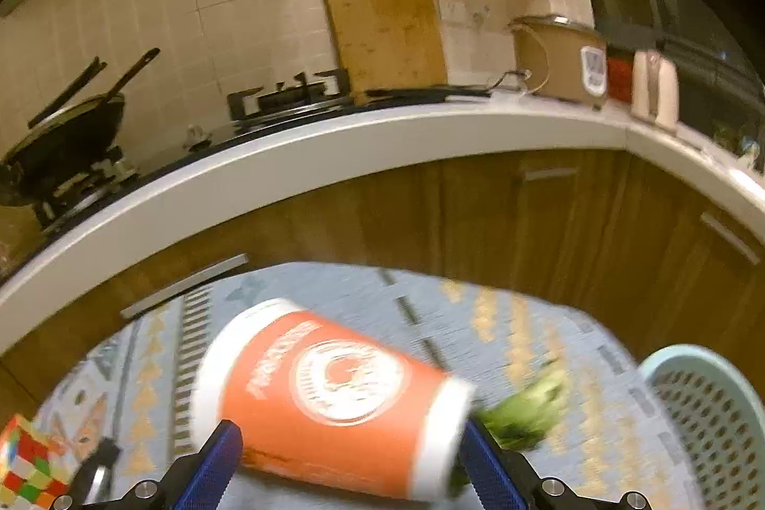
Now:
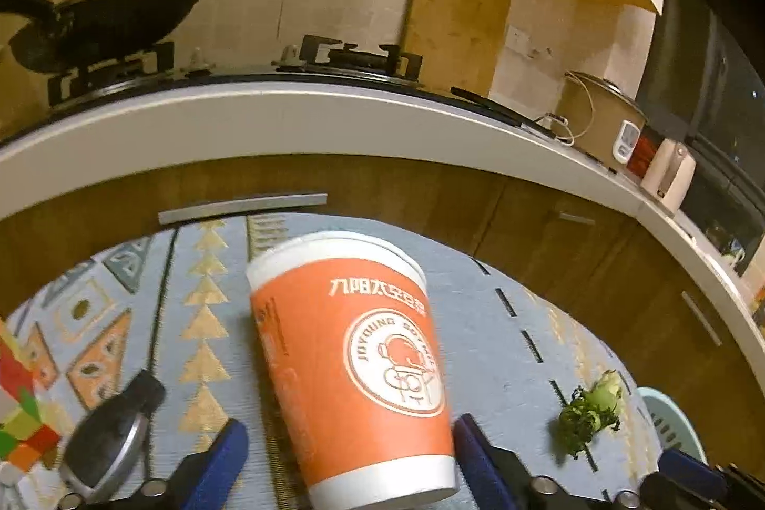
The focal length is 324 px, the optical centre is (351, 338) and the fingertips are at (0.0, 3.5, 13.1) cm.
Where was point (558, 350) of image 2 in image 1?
[477, 351]
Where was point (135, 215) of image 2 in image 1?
[107, 317]
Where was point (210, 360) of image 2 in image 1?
[145, 424]
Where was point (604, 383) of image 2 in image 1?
[535, 381]
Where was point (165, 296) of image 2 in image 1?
[126, 379]
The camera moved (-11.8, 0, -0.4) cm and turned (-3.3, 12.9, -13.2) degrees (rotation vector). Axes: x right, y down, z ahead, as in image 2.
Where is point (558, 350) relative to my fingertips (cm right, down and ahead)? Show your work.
Match in image 1: (477, 351)
Lens distortion: too large to triangulate
Estimated depth ≈ 19.7 cm
Right of the camera ≈ 14.8 cm
Down from the camera ≈ 0.9 cm
Offset = (right, down, depth) - fingertips = (14.8, 0.9, 19.7) - (0.0, 3.5, 13.1) = (14.8, -2.6, 6.6) cm
Would closing now pinch that exact spot? no
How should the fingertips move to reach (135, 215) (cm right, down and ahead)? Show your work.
Match in image 1: (107, 317)
Lens distortion: too large to triangulate
Estimated depth ≈ 20.4 cm
Right of the camera ≈ -17.3 cm
Down from the camera ≈ -9.9 cm
Offset = (right, down, depth) - fingertips = (-17.3, -9.9, 20.4) - (0.0, 3.5, 13.1) = (-17.3, -13.4, 7.3) cm
Would closing now pinch that exact spot? no
